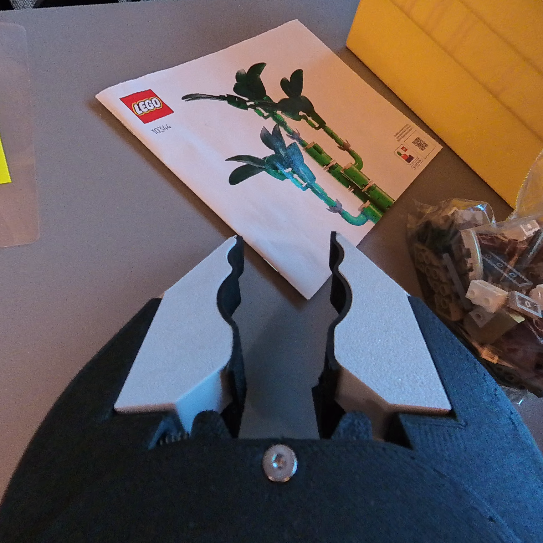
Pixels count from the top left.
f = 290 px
[request] What distance separates the booklet located at (x=268, y=157) from the camera? [centimetres]
[reply] 19.2
[request] What distance separates the point at (x=38, y=263) from the camera? [centimetres]
[reply] 14.2
[request] What distance separates the point at (x=404, y=218) from the camera? [centimetres]
[reply] 20.3
[request] What distance separates the point at (x=539, y=141) from the camera? [centimetres]
[reply] 18.1
[request] What distance separates the point at (x=386, y=205) from the camera? [centimetres]
[reply] 20.1
[request] What distance separates the point at (x=1, y=94) from the camera? [centimetres]
[reply] 16.7
[request] Distance from the booklet located at (x=268, y=157) to the point at (x=404, y=218)? [centimetres]
[reply] 10.7
[request] Taking depth into account, what's the distance between the point at (x=38, y=263) and the point at (x=241, y=409)? [centimetres]
[reply] 11.7
